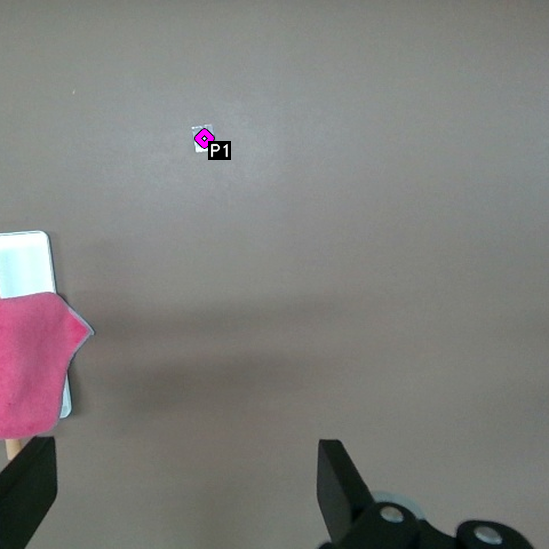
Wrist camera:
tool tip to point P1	429 mm
